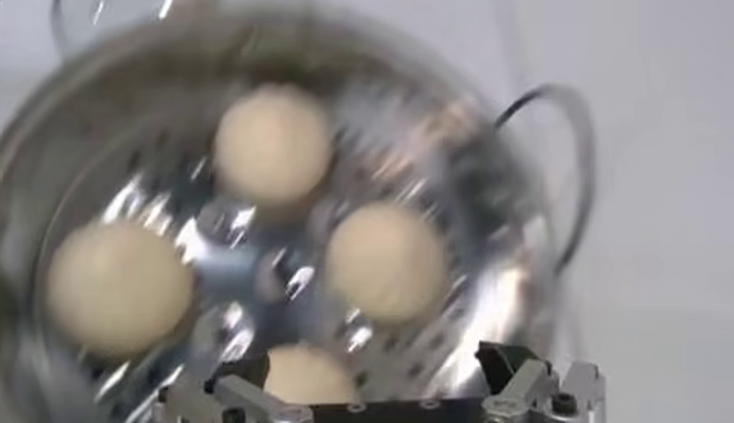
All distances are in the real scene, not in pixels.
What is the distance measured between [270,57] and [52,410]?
0.785 feet

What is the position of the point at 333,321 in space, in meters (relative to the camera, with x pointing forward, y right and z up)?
(0.300, -0.020, -0.066)

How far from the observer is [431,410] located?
0.158 m

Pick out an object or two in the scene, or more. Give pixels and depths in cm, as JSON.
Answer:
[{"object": "baozi", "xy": [272, 142], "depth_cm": 29.9}, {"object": "steamer", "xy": [9, 211], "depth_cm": 25.1}]

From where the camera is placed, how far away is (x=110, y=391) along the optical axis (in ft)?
0.863

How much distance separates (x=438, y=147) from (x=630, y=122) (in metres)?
0.423

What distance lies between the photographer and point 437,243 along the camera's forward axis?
302 mm

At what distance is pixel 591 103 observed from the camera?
63.9 centimetres

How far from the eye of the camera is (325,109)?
34.7 centimetres

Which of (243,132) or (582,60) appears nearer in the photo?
(243,132)

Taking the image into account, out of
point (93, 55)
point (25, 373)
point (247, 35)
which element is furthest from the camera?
point (247, 35)

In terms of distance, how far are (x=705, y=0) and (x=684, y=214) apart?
38.0 cm

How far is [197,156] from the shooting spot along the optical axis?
0.332m

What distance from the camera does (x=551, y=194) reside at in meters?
0.571

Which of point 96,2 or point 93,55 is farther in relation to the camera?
point 96,2

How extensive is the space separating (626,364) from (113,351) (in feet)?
1.560

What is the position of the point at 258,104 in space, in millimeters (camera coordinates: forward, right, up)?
(309, -66, 65)

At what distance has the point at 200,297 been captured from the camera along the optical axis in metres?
0.293
